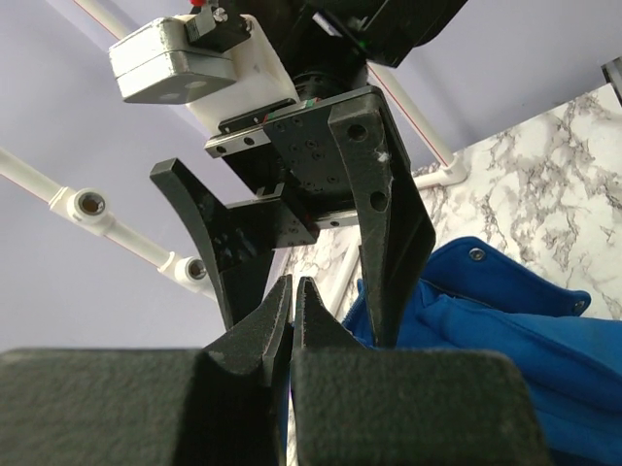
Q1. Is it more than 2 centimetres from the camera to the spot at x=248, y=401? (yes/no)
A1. yes

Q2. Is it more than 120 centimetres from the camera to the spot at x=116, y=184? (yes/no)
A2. no

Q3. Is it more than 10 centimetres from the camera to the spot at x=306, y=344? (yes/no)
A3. no

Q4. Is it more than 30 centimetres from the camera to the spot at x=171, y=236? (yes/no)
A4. yes

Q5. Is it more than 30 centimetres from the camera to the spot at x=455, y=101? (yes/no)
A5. yes

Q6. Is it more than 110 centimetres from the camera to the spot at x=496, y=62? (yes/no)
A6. no

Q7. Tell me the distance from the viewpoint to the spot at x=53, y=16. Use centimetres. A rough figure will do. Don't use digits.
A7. seventy-four centimetres

